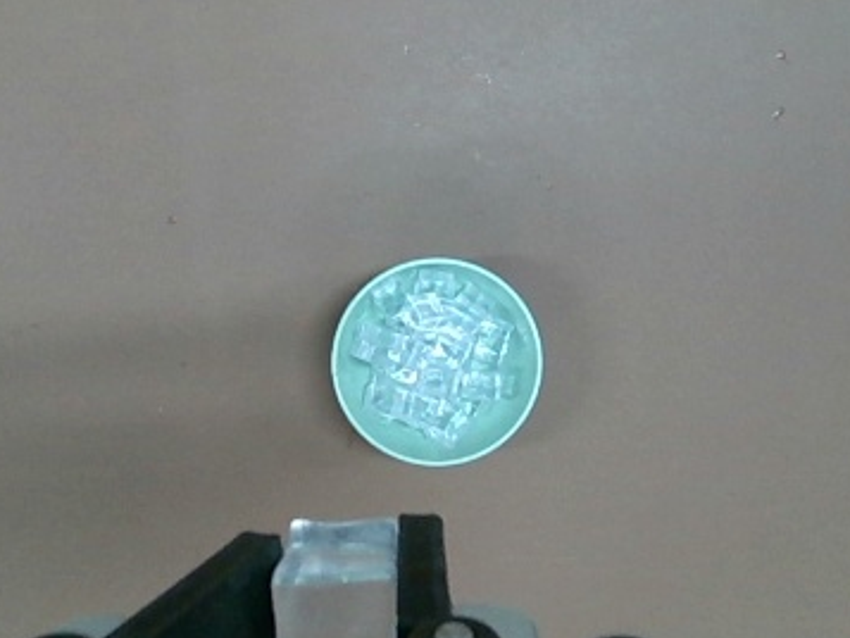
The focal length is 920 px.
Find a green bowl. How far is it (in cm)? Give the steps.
Pixel: (434, 353)
Endpoints: (332, 361), (541, 361)
Span in the image = 541 − 332 = 209 px
Real span ≈ 13.5 cm
Depth = focal length × real span ÷ span in the image = 920 × 13.5 ÷ 209 = 59.4 cm
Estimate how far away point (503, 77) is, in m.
0.627
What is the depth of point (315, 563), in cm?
14.4
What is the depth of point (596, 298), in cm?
63.7
